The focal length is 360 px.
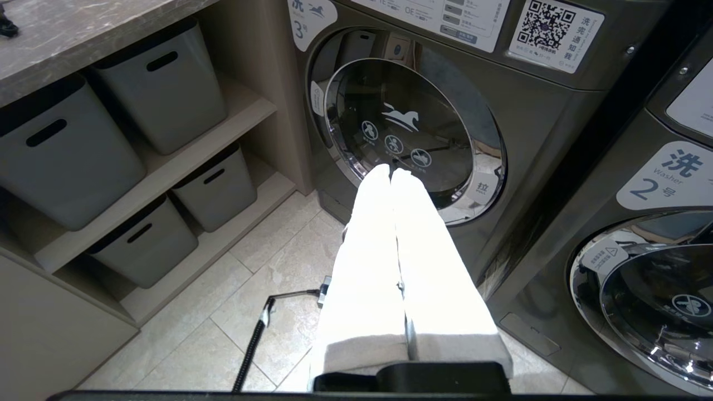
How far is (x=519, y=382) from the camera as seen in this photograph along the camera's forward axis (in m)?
1.08

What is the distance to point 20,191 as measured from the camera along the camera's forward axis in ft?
2.36

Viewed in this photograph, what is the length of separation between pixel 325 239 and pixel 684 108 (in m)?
1.10

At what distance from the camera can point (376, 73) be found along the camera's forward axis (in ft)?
2.55

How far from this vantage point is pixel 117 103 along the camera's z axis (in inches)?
34.48

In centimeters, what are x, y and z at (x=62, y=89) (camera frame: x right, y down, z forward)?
(-57.5, -22.1, 70.8)

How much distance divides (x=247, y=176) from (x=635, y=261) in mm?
1119

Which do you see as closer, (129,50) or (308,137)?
(129,50)

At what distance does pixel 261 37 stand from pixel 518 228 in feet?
2.63

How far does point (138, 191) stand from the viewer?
3.103 ft

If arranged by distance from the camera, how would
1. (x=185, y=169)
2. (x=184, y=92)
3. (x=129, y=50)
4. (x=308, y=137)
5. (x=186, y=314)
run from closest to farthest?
1. (x=129, y=50)
2. (x=184, y=92)
3. (x=185, y=169)
4. (x=308, y=137)
5. (x=186, y=314)

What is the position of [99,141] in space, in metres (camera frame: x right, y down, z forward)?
(-0.564, -0.133, 0.795)

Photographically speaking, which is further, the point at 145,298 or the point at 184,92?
the point at 145,298

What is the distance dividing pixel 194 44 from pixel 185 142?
0.901 feet

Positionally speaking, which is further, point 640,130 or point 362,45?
point 362,45

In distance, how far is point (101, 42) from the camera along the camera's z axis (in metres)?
0.68

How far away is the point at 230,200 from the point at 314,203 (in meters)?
0.33

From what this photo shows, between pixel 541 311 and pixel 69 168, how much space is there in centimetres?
116.5

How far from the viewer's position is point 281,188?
4.855 ft

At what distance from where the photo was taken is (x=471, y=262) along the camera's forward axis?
1.04m

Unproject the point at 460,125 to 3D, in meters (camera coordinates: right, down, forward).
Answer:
(0.205, -0.154, 0.720)

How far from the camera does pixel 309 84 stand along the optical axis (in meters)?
0.94

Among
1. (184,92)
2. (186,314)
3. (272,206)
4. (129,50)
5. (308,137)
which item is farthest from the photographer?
(272,206)
